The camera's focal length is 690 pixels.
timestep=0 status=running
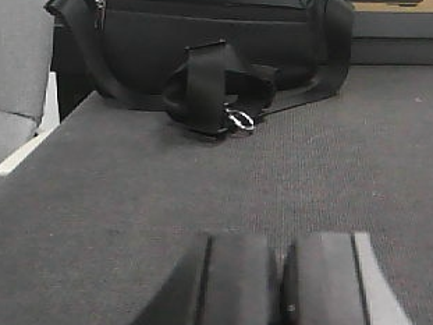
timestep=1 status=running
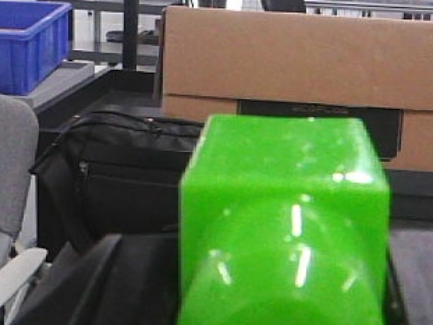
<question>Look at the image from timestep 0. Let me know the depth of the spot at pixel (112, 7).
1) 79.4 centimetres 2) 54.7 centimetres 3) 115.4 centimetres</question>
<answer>1) 79.4 centimetres</answer>
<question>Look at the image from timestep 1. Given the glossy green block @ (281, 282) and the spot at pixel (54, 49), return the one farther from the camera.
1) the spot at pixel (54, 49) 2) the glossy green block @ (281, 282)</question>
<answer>1) the spot at pixel (54, 49)</answer>
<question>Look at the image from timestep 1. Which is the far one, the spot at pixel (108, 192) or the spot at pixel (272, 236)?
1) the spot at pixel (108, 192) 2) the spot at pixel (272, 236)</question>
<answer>1) the spot at pixel (108, 192)</answer>
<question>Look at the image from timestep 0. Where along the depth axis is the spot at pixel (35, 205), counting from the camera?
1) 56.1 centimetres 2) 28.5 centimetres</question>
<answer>1) 56.1 centimetres</answer>
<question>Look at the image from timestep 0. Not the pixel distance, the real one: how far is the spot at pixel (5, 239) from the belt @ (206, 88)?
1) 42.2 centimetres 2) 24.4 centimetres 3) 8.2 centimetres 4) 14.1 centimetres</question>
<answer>2) 24.4 centimetres</answer>
